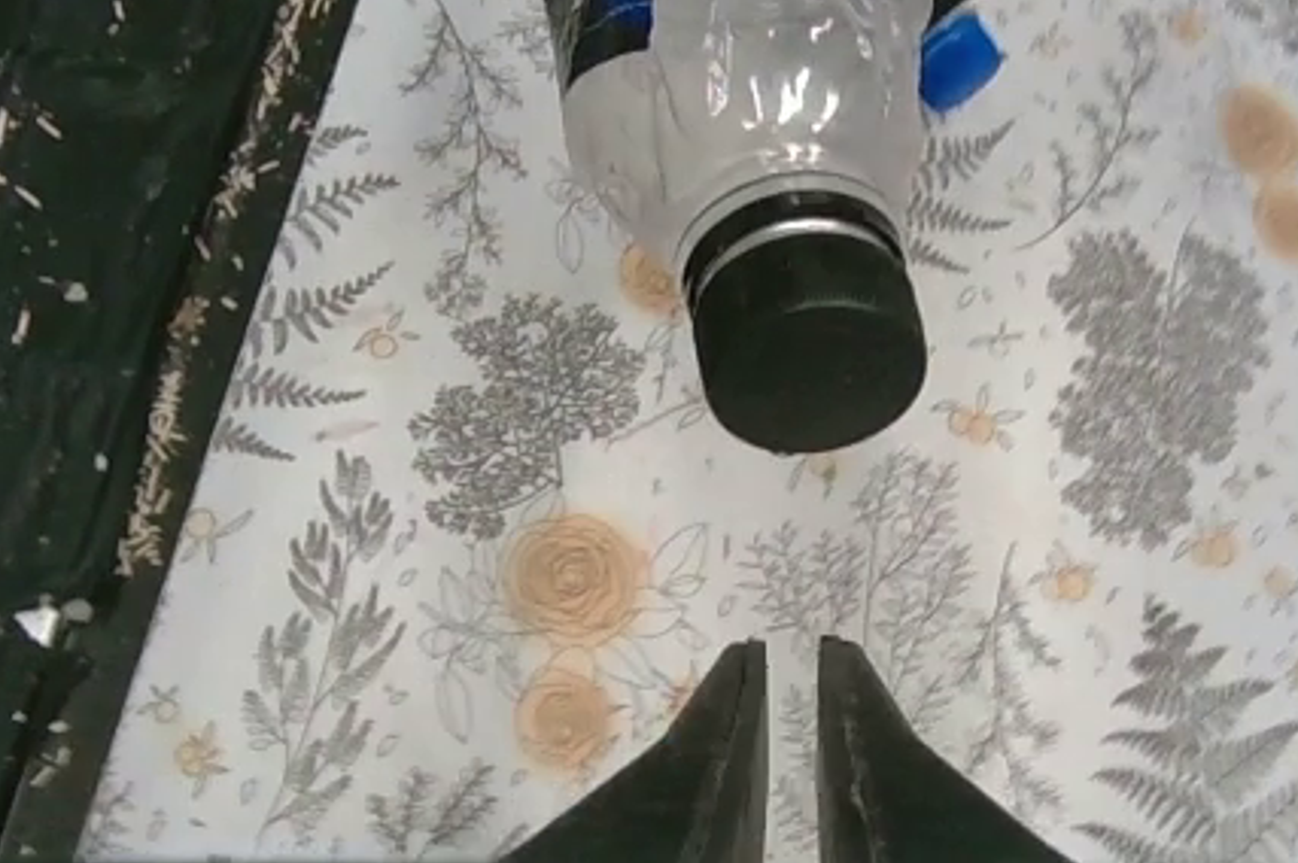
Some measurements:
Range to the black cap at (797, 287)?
5.6 inches
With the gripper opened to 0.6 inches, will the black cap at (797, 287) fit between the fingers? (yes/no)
No
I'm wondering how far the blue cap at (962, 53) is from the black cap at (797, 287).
11.1 inches
